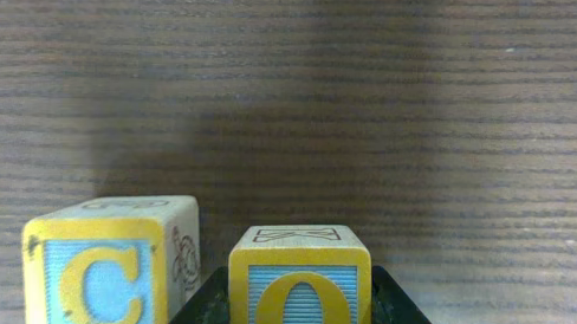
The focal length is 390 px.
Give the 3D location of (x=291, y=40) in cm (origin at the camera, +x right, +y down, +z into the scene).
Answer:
(0.1, -3.4, 10.7)

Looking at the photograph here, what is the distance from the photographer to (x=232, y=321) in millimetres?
78

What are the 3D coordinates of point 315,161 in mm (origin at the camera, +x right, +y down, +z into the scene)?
(8, 0, 109)

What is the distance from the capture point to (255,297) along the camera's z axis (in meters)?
0.078

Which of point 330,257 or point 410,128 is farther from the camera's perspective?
point 410,128

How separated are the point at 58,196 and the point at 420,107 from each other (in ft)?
0.347

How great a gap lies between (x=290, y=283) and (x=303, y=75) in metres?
0.057

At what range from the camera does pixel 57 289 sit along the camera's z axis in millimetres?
81

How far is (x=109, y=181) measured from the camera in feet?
0.359

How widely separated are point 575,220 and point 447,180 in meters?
0.040

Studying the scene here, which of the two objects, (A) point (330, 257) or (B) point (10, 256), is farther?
(B) point (10, 256)

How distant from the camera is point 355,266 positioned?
7.8cm

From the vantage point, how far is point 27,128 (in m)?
0.108

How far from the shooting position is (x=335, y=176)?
4.31 inches

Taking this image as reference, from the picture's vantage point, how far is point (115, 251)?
80 millimetres

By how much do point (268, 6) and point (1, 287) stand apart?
0.364ft

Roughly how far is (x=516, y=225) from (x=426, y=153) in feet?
0.112

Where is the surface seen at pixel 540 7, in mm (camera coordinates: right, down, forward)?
(72, -44, 106)

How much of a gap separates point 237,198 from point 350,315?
4.7 cm

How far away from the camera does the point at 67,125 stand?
10.8 cm

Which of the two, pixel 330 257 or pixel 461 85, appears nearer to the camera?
pixel 330 257
